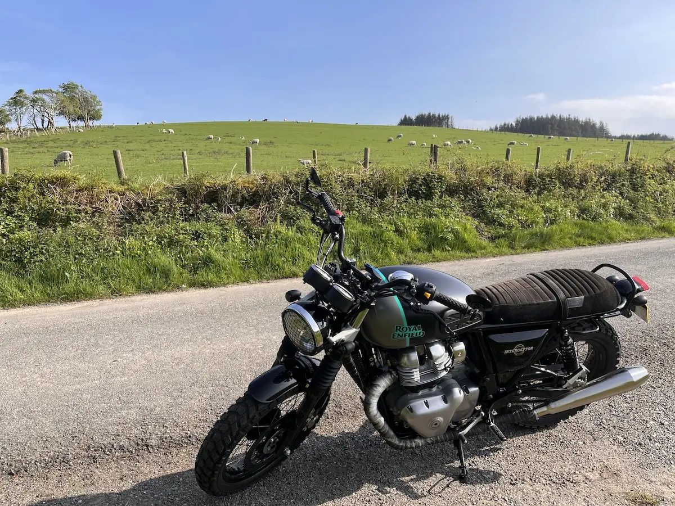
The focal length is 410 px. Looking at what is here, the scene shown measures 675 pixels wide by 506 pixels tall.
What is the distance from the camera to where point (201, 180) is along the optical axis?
29.1 feet

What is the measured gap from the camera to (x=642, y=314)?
291 centimetres

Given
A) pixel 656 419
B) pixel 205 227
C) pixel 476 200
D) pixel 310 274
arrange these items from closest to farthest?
pixel 310 274 → pixel 656 419 → pixel 205 227 → pixel 476 200

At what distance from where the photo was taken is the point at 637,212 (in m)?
11.5

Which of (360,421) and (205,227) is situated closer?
(360,421)

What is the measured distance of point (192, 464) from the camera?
8.57ft

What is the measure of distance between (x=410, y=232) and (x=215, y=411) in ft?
20.8

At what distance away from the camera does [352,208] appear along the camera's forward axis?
31.3 ft

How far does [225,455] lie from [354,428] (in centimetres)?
110

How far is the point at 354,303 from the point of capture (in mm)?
2123

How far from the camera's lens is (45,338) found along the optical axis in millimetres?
4387

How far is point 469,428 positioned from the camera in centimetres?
259

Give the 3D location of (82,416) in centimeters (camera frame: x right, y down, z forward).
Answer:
(-190, 122, 306)

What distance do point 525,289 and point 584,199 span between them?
1098cm

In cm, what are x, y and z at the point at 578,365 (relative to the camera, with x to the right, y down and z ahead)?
(169, 79, 287)

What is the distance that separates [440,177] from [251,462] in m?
9.71

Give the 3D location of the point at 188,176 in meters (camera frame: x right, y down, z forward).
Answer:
(-3.27, -1.67, 9.01)

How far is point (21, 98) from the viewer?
77375 millimetres

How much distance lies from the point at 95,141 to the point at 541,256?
53.9 meters

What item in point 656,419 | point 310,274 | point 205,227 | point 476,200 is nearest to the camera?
point 310,274

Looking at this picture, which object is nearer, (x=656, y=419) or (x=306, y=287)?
(x=656, y=419)

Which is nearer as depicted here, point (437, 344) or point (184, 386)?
point (437, 344)

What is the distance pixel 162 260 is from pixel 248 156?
20.2 ft
